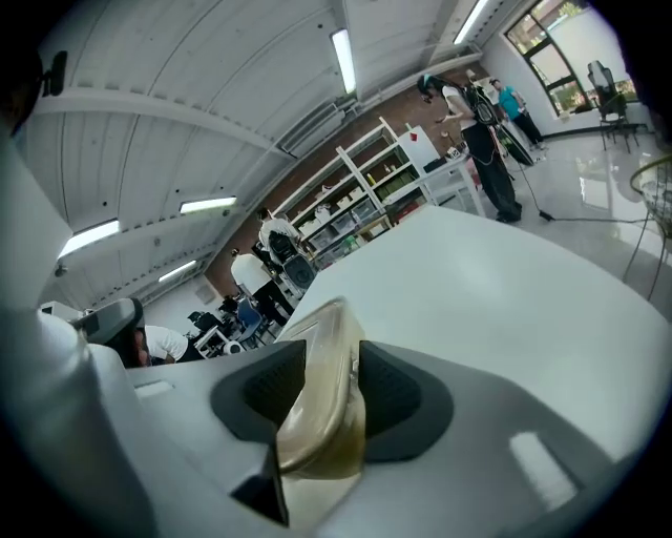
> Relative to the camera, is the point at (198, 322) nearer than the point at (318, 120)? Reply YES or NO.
NO
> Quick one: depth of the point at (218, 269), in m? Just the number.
5.0
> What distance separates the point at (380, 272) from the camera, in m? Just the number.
0.4
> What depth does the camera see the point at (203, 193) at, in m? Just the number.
2.4
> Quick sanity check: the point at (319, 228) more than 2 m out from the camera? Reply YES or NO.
YES
